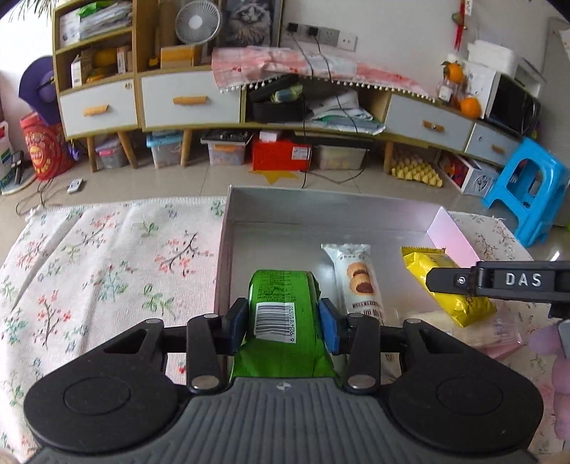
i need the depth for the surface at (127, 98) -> ~727 millimeters
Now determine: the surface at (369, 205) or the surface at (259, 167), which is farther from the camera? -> the surface at (259, 167)
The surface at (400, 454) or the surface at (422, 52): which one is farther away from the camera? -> the surface at (422, 52)
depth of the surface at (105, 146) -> ~869 millimeters
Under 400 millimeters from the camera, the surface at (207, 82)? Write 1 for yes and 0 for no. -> 0
